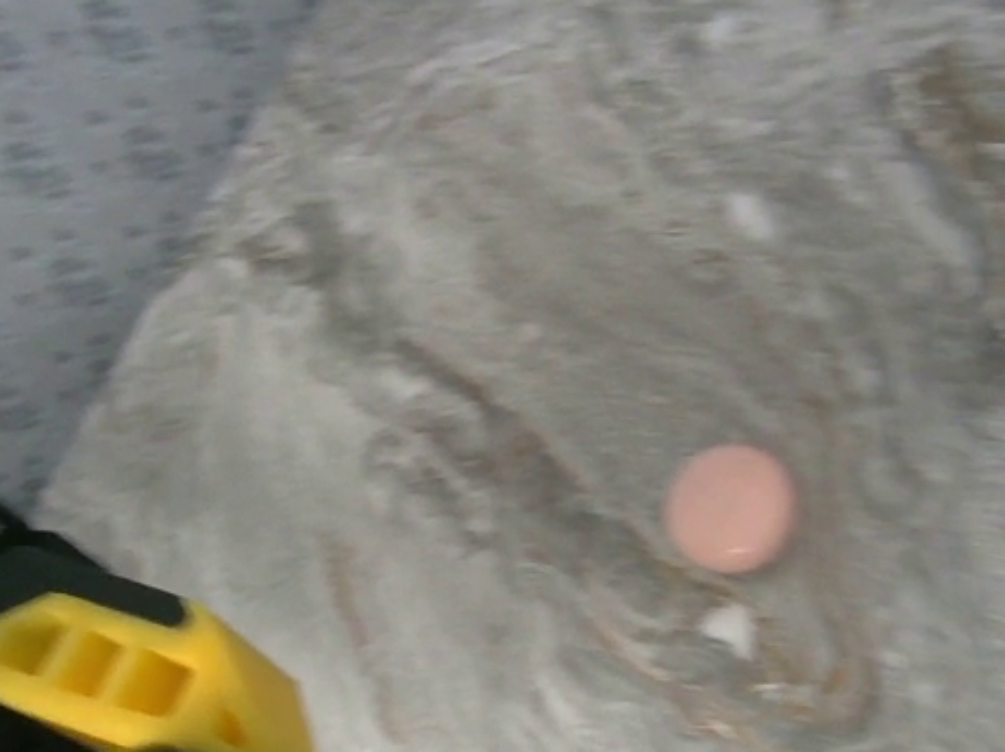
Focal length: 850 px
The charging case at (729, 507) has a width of 47 millimetres.
